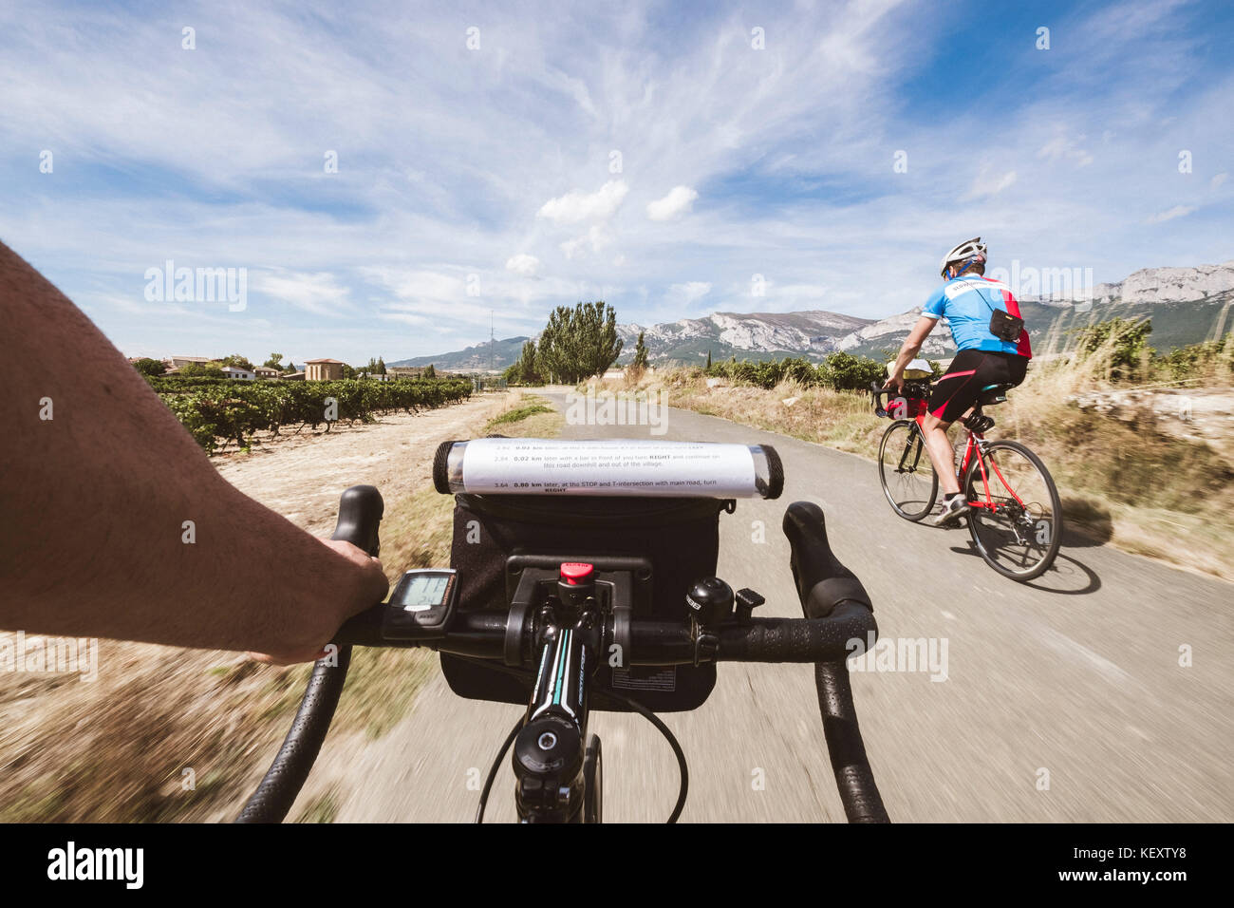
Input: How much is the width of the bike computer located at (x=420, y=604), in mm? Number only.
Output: 48
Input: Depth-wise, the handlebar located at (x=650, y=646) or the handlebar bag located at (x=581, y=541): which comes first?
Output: handlebar
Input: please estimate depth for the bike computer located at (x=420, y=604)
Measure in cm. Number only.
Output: 40.9
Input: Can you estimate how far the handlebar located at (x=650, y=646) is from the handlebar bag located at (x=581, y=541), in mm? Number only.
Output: 105
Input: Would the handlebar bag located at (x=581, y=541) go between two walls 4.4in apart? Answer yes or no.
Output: No.
